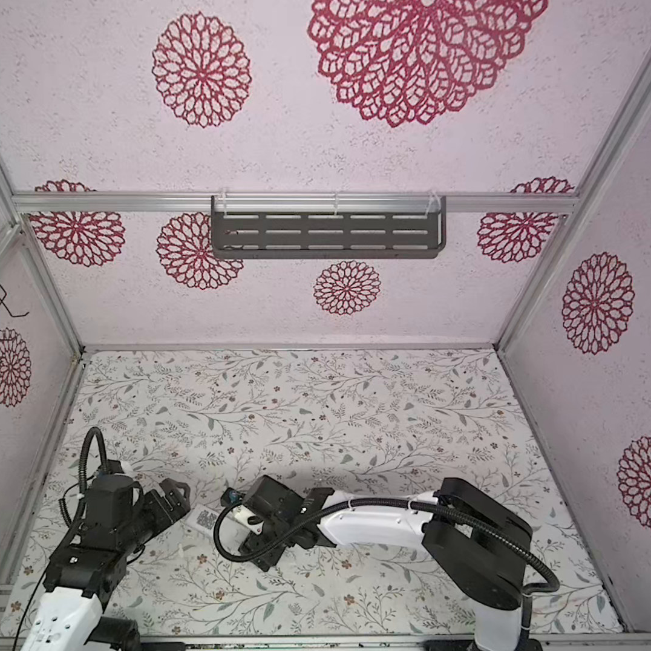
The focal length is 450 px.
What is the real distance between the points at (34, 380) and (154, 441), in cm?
32.5
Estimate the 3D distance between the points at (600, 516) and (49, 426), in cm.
126.2
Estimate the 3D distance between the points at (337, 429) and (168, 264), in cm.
56.7
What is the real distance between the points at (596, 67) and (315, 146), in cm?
49.6
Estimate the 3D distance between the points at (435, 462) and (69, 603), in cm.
78.1
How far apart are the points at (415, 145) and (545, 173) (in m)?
0.289
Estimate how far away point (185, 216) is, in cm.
99.4
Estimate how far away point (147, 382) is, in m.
1.158
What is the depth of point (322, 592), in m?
0.833
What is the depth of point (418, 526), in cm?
51.0
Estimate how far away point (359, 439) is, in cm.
105.1
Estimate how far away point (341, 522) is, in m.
0.606
